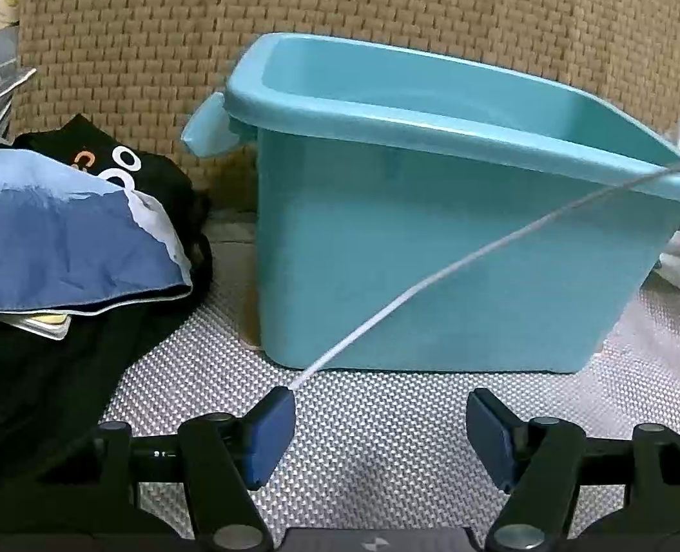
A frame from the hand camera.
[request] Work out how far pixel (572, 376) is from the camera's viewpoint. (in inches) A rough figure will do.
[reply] 11 inches.
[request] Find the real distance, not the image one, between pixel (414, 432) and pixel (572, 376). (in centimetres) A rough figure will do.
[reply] 12 centimetres.
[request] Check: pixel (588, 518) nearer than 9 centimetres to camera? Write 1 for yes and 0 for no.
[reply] 0
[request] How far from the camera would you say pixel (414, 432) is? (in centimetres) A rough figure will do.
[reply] 24 centimetres.
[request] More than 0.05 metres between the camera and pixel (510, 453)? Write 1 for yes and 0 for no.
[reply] 1
